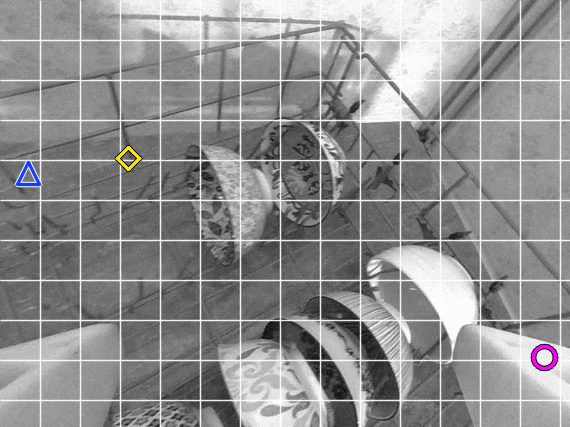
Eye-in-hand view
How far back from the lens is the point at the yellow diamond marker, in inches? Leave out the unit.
17

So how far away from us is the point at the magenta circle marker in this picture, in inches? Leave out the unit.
3

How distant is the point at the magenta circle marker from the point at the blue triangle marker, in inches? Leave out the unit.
20

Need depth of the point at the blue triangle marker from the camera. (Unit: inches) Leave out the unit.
16

